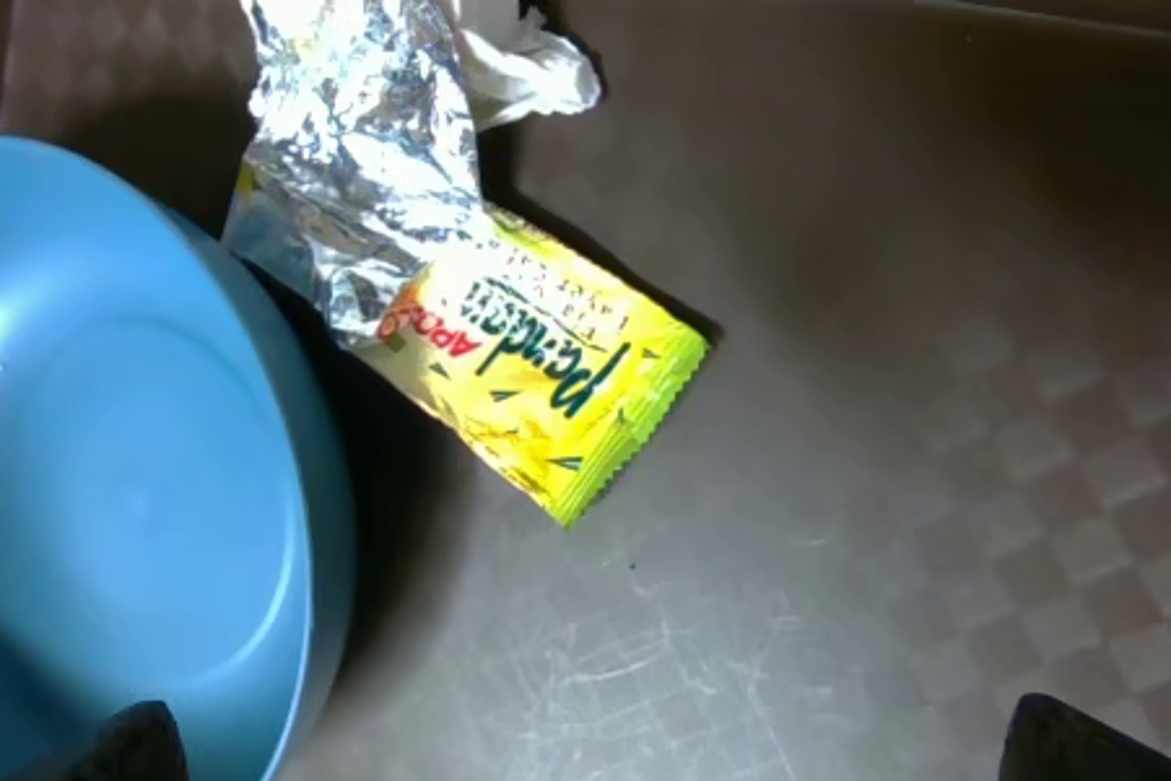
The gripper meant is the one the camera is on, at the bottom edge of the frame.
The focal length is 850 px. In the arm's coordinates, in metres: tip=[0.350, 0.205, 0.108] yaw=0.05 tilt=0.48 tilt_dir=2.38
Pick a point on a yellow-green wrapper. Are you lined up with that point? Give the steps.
Yellow-green wrapper: at (528, 351)
Spot straight below the gripper: (740, 568)
Gap right in the picture ≈ -0.053 m
Gap up in the picture ≈ 0.053 m
Picture right, in the arm's axes = (cos(yaw), sin(yaw)) = (cos(0.05), sin(0.05)) = (0.999, 0.050)
Picture up, in the arm's axes = (-sin(yaw), cos(yaw)) = (-0.050, 0.999)
Move = gap right · picture right + gap up · picture up = -0.053 · (0.999, 0.050) + 0.053 · (-0.050, 0.999) = (-0.056, 0.050) m
Target = tip + move = (0.350, 0.205) + (-0.056, 0.050) = (0.294, 0.255) m
Length of the move = √((-0.056)² + 0.050²) = 0.075 m
Lined up (within 0.02 m)? 0.075 ≥ 0.02, so no
